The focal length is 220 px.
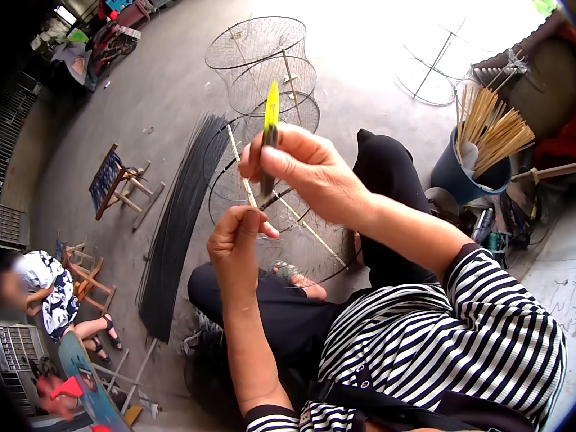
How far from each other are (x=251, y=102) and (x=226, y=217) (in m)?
0.87

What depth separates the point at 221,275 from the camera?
0.24 metres

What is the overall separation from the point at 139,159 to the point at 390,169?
4.496ft

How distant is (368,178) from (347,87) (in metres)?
0.74

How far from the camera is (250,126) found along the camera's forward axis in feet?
3.00

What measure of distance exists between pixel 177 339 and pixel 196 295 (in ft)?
2.13

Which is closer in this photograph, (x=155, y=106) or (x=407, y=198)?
(x=407, y=198)

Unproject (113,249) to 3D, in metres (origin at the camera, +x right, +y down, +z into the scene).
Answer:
(-1.062, 0.200, 1.031)

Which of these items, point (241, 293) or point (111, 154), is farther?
point (111, 154)

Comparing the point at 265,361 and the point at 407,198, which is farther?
the point at 407,198

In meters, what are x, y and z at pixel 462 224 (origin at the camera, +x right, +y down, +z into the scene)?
(0.544, 0.027, 0.534)

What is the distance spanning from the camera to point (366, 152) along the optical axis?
15.10 inches

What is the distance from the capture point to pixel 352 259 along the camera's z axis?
0.73 m

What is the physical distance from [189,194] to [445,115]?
4.089 feet

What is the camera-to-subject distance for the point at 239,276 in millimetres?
240

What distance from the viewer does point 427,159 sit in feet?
2.41

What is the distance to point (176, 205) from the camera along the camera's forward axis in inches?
36.96

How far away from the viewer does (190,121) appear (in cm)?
107.0

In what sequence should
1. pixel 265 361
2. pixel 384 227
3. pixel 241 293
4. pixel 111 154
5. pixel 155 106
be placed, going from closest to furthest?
pixel 384 227
pixel 241 293
pixel 265 361
pixel 111 154
pixel 155 106

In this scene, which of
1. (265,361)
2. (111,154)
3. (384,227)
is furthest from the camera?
(111,154)

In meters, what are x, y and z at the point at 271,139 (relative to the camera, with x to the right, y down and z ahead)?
(-0.013, -0.059, 0.165)

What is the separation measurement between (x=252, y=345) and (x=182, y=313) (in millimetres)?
768

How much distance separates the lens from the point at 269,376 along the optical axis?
0.934ft
